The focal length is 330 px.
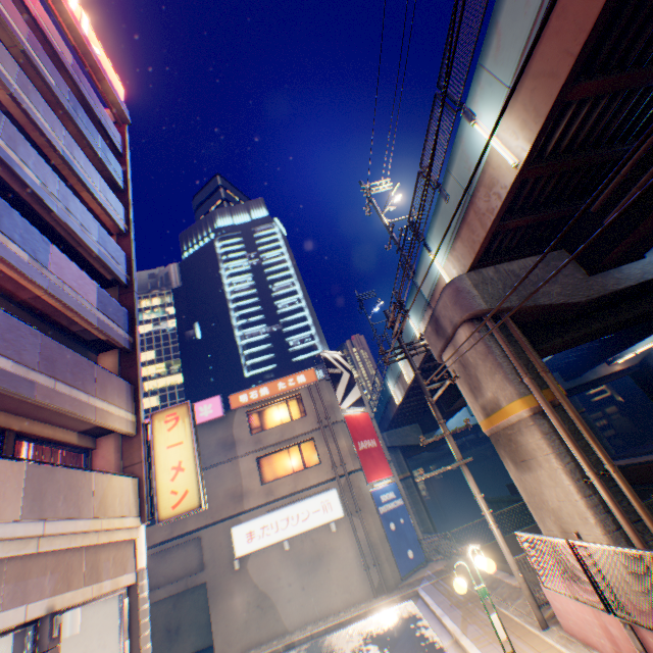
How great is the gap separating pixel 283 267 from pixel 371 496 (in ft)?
164

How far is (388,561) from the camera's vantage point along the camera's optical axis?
17.1 m

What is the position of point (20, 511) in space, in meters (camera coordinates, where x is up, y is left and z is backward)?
(-3.47, 5.73, -6.12)

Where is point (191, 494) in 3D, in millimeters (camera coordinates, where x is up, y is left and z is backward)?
(-5032, 4053, -9789)

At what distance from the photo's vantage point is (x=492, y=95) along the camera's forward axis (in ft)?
25.2

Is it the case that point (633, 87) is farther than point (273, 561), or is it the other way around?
point (273, 561)

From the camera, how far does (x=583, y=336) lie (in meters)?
11.3

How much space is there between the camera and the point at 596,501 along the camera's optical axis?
26.6 feet

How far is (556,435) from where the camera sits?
8.88 metres

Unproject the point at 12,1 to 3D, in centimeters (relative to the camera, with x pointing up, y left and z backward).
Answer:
(1264, 1220, -1270)

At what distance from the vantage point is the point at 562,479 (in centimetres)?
852

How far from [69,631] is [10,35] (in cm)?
1737

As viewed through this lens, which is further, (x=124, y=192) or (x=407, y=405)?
(x=407, y=405)

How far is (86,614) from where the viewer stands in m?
8.54

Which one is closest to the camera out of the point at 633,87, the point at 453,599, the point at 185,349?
the point at 633,87

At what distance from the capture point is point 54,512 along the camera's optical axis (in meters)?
6.82

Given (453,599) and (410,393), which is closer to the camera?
(453,599)

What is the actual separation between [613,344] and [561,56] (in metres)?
31.2

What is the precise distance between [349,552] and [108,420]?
14271mm

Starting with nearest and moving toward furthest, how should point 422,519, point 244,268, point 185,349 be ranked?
point 422,519
point 185,349
point 244,268

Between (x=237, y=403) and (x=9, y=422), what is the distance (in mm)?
13839

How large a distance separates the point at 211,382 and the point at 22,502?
48.0 metres

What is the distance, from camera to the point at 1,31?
11180mm
